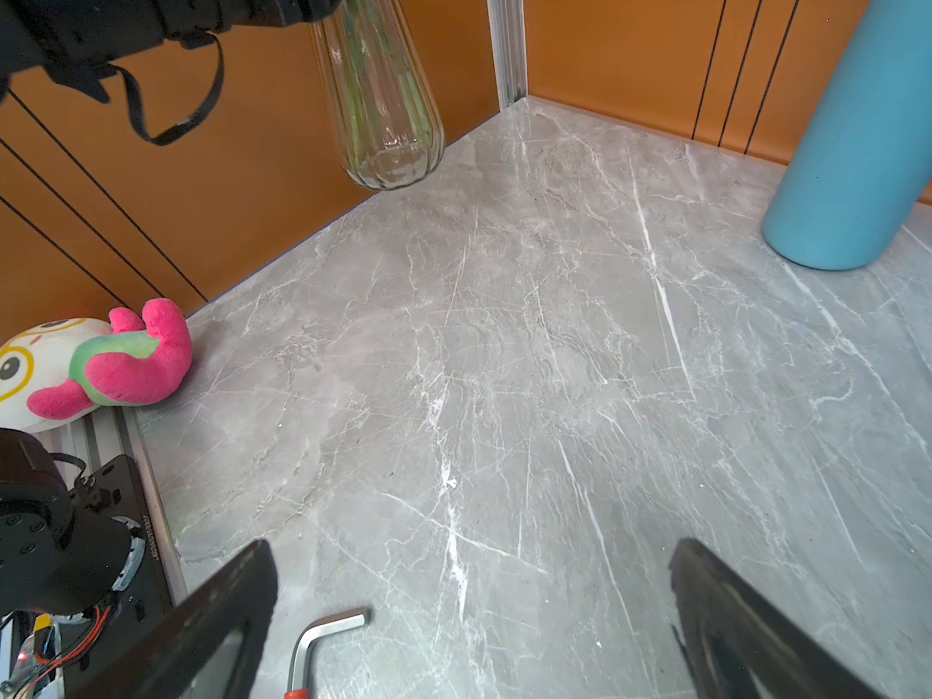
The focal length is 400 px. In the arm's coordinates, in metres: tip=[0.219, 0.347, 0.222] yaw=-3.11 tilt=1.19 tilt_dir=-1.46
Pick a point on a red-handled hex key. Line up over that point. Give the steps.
Red-handled hex key: pixel (305, 641)
Where the gripper would land: (532, 644)
Offset right in the image: about -0.148 m
Offset up in the image: about 0.004 m
Image right, in the arm's axes = (cos(yaw), sin(yaw)) = (cos(-3.11), sin(-3.11)) = (-1.000, -0.032)
Image up, in the arm's axes = (-sin(yaw), cos(yaw)) = (0.032, -1.000)
Move = offset right * image right + offset up * image up = -0.148 * (-1.000, -0.032) + 0.004 * (0.032, -1.000) = (0.148, 0.001) m
New position = tip + move = (0.219, 0.347) + (0.148, 0.001) = (0.367, 0.348) m
Length of the move = sqrt(0.148^2 + 0.001^2) = 0.148 m
Lined up already (within 0.02 m)? 0.148 >= 0.02, so no
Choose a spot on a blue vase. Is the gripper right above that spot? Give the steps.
Blue vase: pixel (879, 140)
Where the gripper would land: (532, 644)
Offset right in the image: about 0.292 m
Offset up in the image: about 0.265 m
Image right, in the arm's axes = (cos(yaw), sin(yaw)) = (cos(-3.11), sin(-3.11)) = (-1.000, -0.032)
Image up, in the arm's axes = (-sin(yaw), cos(yaw)) = (0.032, -1.000)
Move = offset right * image right + offset up * image up = 0.292 * (-1.000, -0.032) + 0.265 * (0.032, -1.000) = (-0.284, -0.274) m
New position = tip + move = (0.219, 0.347) + (-0.284, -0.274) = (-0.065, 0.073) m
Length of the move = sqrt((-0.284)^2 + (-0.274)^2) = 0.395 m
Lined up (within 0.02 m)? 0.395 >= 0.02, so no
